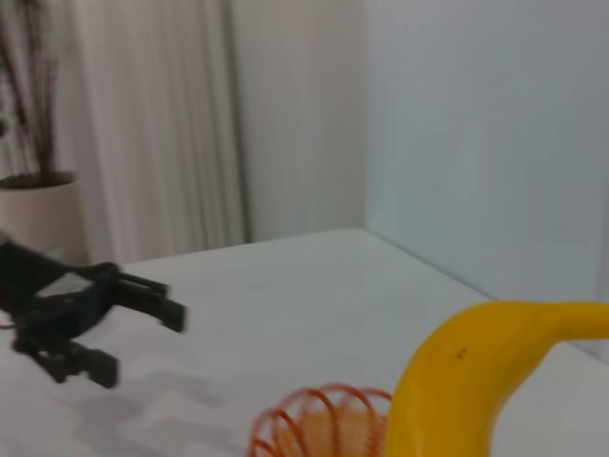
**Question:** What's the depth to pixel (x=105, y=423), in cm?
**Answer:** Approximately 45.1 centimeters.

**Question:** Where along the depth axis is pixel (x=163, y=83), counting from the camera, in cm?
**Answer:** 147.5 centimeters or so.

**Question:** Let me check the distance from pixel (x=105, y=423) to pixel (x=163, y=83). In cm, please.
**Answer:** About 117.0 centimeters, straight-line.

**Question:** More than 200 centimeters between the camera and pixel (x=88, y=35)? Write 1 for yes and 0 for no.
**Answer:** 0

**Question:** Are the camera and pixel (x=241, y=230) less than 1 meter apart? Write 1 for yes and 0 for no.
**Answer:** 0

